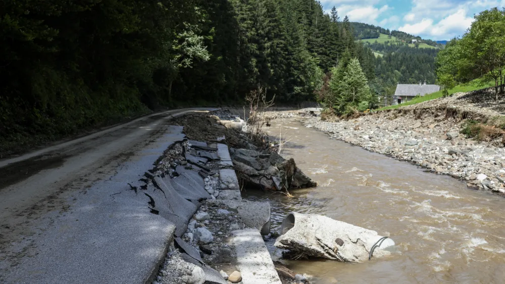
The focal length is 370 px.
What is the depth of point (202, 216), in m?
6.25
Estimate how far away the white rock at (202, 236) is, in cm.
536.7
